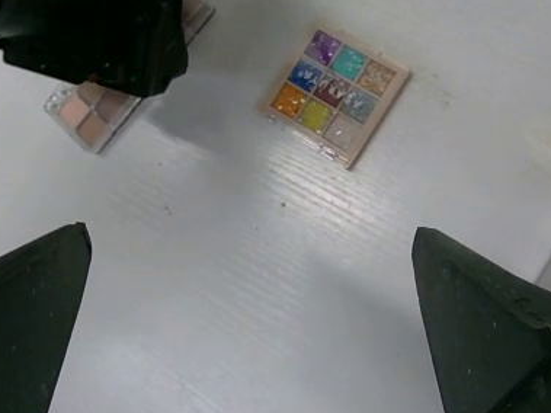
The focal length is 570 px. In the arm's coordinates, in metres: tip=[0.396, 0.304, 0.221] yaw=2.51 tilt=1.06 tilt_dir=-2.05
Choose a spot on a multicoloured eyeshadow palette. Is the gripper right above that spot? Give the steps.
Multicoloured eyeshadow palette: at (336, 92)
Going straight down, the gripper lands at: (352, 254)
Offset right in the image: about -0.006 m
Offset up in the image: about 0.097 m
Image right, in the arm's axes = (cos(yaw), sin(yaw)) = (cos(2.51), sin(2.51)) = (-0.807, 0.590)
Image up, in the arm's axes = (-sin(yaw), cos(yaw)) = (-0.590, -0.807)
Move = offset right * image right + offset up * image up = -0.006 * (-0.807, 0.590) + 0.097 * (-0.590, -0.807) = (-0.052, -0.082) m
Target = tip + move = (0.396, 0.304) + (-0.052, -0.082) = (0.344, 0.222) m
Length of the move = sqrt((-0.052)^2 + (-0.082)^2) = 0.097 m
Lined up (within 0.02 m)? 0.097 >= 0.02, so no
